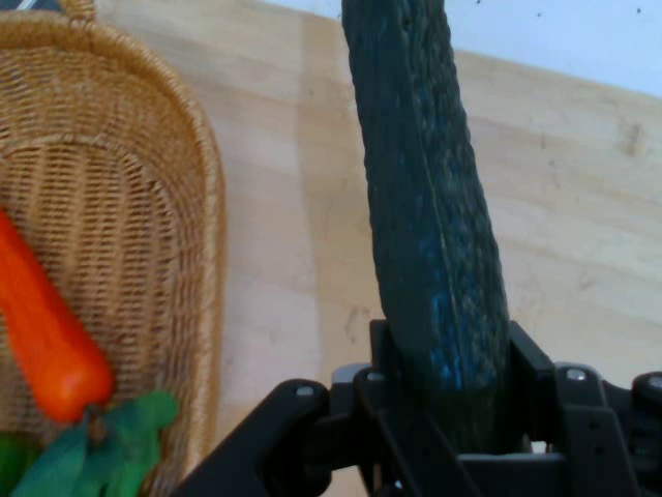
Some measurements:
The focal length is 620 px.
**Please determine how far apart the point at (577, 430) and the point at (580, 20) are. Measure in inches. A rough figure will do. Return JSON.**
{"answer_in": 15}

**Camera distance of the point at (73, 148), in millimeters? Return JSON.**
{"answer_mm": 413}

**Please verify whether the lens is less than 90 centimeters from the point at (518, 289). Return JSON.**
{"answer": true}

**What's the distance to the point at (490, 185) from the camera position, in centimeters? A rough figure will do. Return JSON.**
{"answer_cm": 38}

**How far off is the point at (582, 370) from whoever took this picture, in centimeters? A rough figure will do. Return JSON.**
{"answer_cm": 14}

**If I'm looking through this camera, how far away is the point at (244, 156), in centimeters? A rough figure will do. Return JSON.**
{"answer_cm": 41}

